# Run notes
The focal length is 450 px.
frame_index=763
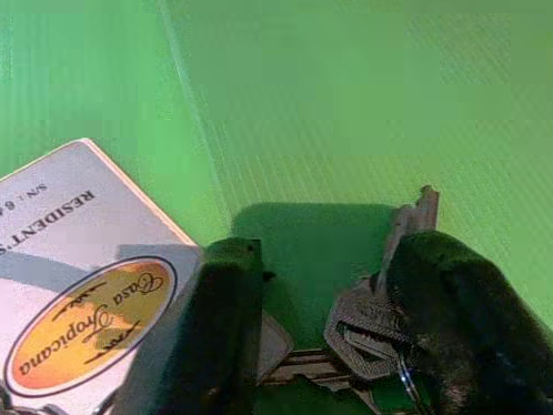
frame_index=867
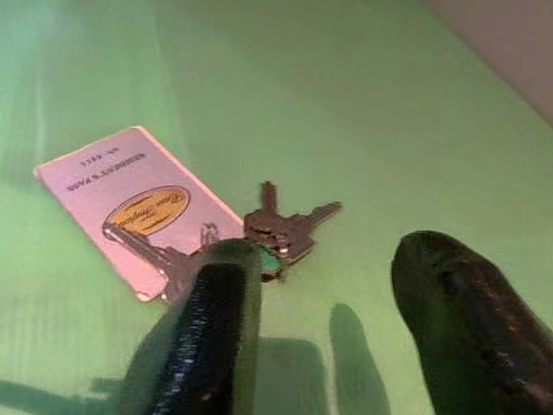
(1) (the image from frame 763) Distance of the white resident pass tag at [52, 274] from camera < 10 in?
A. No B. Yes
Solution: B. Yes
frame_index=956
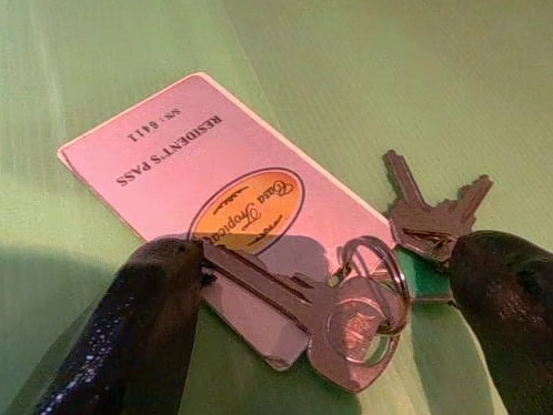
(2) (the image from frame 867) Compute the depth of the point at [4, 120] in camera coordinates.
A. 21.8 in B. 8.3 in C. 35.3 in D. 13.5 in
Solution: B. 8.3 in
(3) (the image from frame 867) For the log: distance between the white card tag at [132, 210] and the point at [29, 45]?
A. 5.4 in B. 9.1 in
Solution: A. 5.4 in
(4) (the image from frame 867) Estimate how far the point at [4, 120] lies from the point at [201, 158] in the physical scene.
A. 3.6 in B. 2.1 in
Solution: A. 3.6 in
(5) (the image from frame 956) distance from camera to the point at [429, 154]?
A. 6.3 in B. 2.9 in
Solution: A. 6.3 in
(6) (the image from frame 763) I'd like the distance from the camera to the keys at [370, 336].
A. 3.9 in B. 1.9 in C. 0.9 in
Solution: A. 3.9 in
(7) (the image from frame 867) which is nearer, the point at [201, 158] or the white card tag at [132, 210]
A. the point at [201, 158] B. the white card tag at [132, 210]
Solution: B. the white card tag at [132, 210]
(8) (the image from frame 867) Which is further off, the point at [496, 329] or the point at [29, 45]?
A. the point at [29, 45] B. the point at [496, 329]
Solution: A. the point at [29, 45]
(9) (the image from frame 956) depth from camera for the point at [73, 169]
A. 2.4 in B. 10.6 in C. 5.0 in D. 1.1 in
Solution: C. 5.0 in
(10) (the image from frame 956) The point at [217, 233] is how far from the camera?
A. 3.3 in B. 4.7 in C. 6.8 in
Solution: B. 4.7 in
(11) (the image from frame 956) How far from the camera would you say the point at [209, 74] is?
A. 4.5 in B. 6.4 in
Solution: B. 6.4 in
